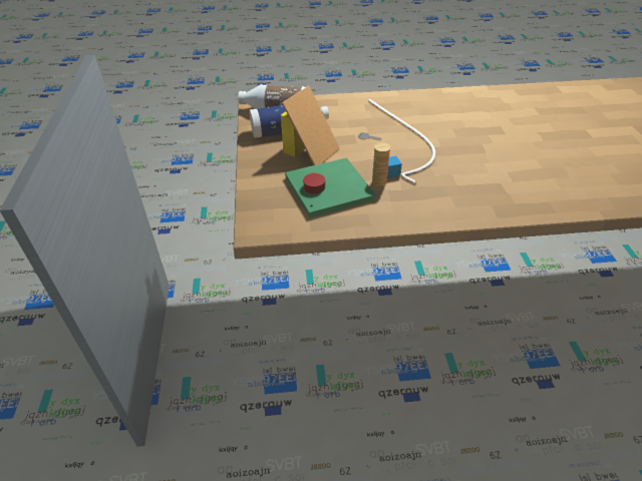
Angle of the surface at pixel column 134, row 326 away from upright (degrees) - 0 degrees
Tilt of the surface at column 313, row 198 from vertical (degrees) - 89 degrees
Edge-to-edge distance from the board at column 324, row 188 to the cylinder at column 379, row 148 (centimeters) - 2 cm
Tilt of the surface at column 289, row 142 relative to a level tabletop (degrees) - 90 degrees
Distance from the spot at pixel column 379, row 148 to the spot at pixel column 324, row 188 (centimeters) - 13 cm
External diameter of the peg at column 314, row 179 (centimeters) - 4 cm
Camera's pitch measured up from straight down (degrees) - 46 degrees
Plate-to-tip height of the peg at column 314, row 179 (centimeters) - 2 cm
